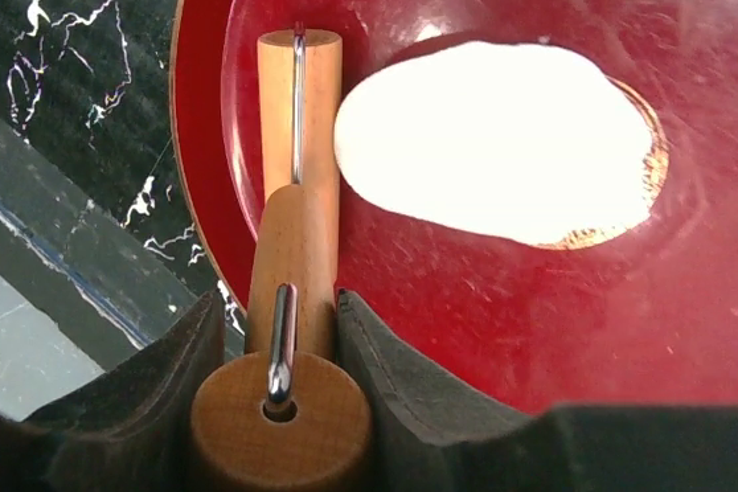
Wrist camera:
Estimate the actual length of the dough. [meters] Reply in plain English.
I'd guess 0.109 m.

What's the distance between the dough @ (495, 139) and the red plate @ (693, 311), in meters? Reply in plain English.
The distance is about 0.100 m.

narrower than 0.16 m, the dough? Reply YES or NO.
YES.

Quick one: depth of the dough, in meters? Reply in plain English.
0.209 m or so.

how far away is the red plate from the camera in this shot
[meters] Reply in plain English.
Its depth is about 0.213 m.

